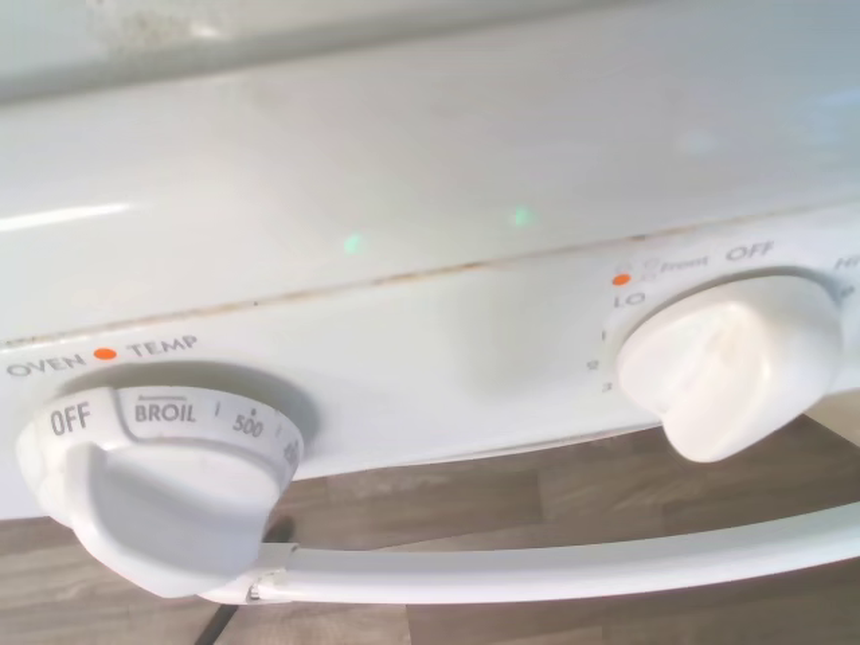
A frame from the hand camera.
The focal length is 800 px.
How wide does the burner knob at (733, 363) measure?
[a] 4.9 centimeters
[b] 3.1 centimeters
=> [a]
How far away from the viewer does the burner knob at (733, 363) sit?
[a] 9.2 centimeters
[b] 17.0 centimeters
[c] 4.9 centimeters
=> [b]
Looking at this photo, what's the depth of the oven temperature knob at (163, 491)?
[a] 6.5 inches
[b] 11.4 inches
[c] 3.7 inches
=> [a]
